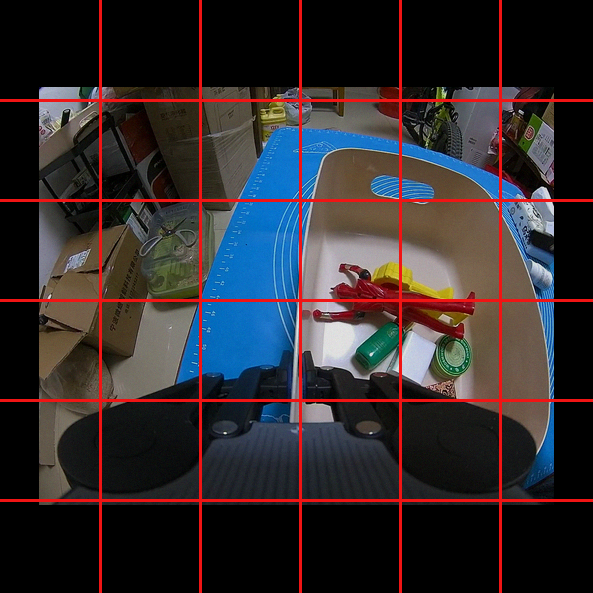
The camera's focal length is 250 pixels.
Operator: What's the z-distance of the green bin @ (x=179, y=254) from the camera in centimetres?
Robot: Approx. 69.8 centimetres
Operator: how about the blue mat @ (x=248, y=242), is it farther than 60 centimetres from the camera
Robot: No
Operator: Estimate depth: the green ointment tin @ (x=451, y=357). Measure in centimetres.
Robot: Approx. 21.2 centimetres
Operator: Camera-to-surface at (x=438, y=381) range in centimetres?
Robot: Approx. 21.7 centimetres
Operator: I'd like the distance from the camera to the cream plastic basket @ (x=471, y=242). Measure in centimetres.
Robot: Approx. 23.8 centimetres
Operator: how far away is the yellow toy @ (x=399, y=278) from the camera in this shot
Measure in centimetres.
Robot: Approx. 22.9 centimetres
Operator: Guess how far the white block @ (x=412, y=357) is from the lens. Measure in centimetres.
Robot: Approx. 21.1 centimetres
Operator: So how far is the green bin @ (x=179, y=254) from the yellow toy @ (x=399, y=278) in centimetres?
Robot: Approx. 67.1 centimetres
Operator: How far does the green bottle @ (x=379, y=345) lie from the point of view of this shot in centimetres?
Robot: Approx. 21.7 centimetres
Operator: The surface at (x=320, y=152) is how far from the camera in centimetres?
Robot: Approx. 41.7 centimetres
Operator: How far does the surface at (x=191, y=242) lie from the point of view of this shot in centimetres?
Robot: Approx. 69.5 centimetres
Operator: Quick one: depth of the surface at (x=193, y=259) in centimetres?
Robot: Approx. 70.0 centimetres
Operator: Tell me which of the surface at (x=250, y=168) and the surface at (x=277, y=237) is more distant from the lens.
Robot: The surface at (x=250, y=168)
